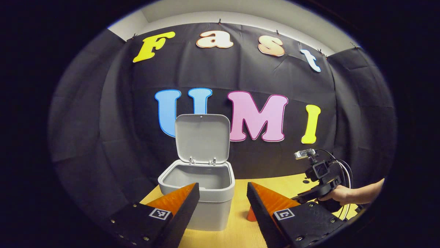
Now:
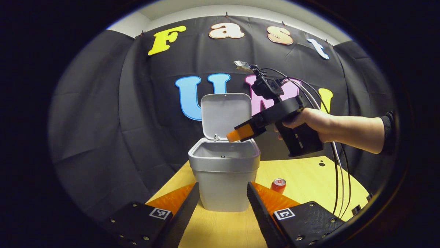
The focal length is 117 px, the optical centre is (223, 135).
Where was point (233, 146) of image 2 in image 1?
[209, 169]
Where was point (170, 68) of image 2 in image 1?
[152, 78]
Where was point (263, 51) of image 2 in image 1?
[251, 63]
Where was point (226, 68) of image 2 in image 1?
[209, 81]
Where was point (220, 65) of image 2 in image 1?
[203, 78]
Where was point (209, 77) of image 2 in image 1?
[190, 92]
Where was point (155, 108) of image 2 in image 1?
[135, 120]
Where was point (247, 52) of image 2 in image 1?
[234, 64]
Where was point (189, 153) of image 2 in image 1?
[160, 178]
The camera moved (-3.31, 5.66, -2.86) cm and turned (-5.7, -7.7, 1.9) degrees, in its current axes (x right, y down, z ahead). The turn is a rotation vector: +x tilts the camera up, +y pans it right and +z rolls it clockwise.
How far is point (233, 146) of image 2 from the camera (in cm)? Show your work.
Match in image 1: (209, 169)
Lens distortion: too large to triangulate
Estimated depth ≈ 48.6 cm
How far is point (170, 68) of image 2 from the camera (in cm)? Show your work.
Match in image 1: (152, 78)
Lens distortion: too large to triangulate
Estimated depth ≈ 59.6 cm
